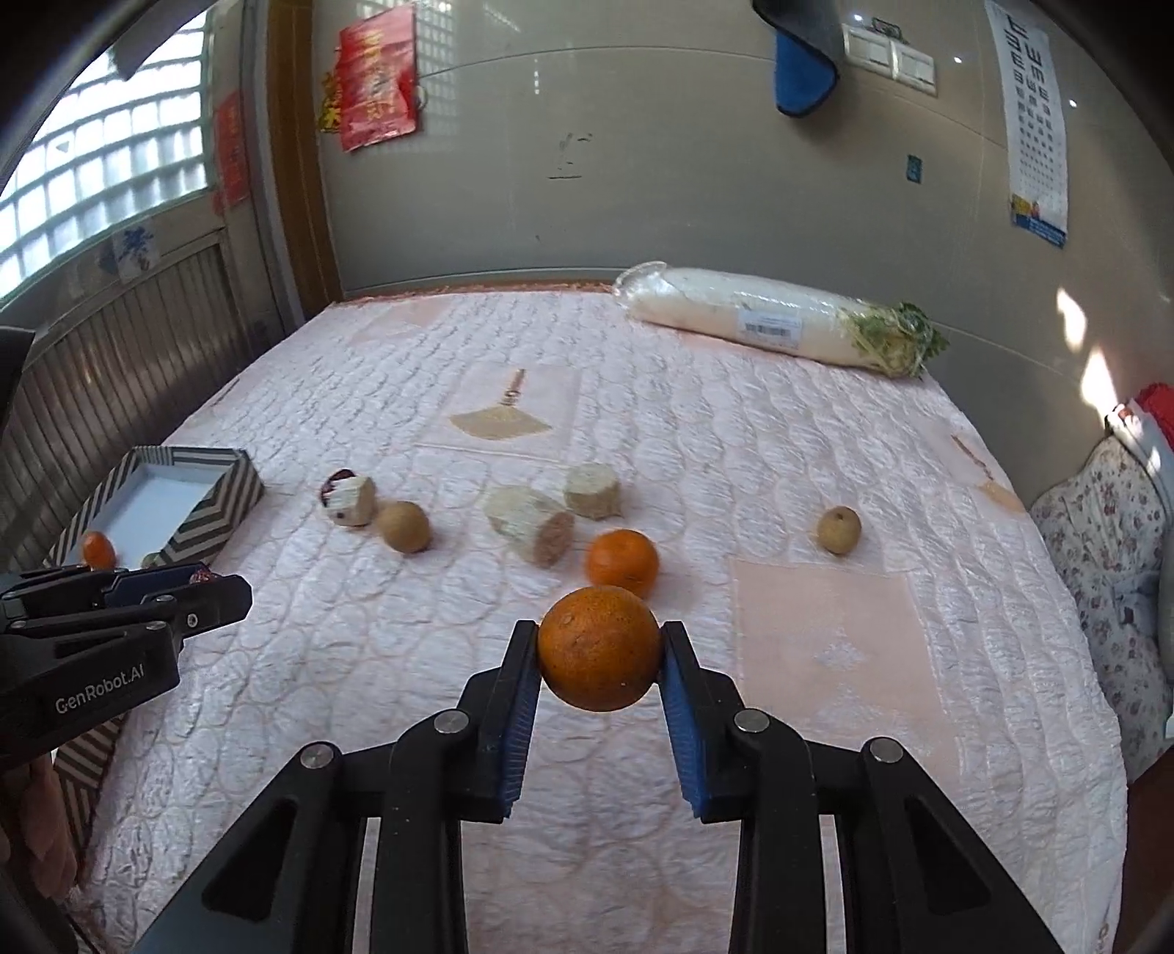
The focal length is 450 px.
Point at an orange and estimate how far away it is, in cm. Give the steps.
Position in the image: (601, 650)
Edges: (537, 649), (662, 649)
Size in the image = 662 - 537 = 125 px
True size ≈ 3.0 cm
Distance = focal length × true size / size in the image = 450 × 3.0 / 125 = 10.8 cm
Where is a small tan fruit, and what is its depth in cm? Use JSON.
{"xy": [837, 531], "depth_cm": 20.4}
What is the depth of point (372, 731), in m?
0.152
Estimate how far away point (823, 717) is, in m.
0.152
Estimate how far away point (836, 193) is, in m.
0.481
